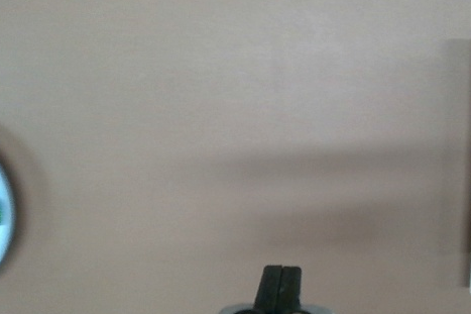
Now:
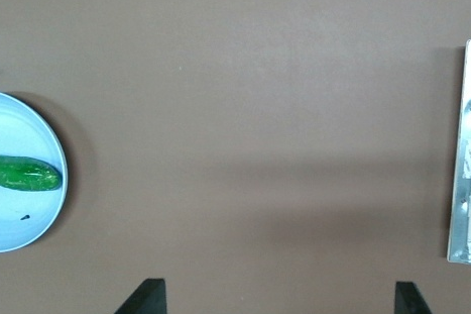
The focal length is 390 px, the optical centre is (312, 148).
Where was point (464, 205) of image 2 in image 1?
out of view
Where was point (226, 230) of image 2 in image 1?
[206, 265]
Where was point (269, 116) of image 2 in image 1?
[252, 128]
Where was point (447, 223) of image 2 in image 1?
[469, 247]
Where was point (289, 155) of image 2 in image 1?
[278, 174]
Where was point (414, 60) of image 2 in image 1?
[422, 54]
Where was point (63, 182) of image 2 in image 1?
[7, 215]
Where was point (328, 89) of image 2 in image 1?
[321, 93]
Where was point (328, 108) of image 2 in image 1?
[322, 116]
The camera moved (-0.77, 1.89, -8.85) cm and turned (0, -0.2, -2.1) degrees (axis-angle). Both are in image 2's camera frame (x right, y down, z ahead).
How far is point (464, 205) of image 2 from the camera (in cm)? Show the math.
In image 1: out of view, so can't triangulate
Estimated depth: about 50.9 cm
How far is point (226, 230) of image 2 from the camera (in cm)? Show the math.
In image 1: (206, 265)
Lens distortion: small
Corrected for the turn = (206, 265) rotated by (0, 0.2, 2.1) degrees = (203, 261)
Shift in y = 261 - 230 = 31 px
Pixels from centre = 261 - 148 = 113 px
Depth = (focal length * move down - pixels from centre * move ahead) / shift = (390 * 1.89 - 113 * (-8.85)) / 31 = (737.1 - (-1000.05)) / 31 = 1737.15 / 31 = 56.0 cm
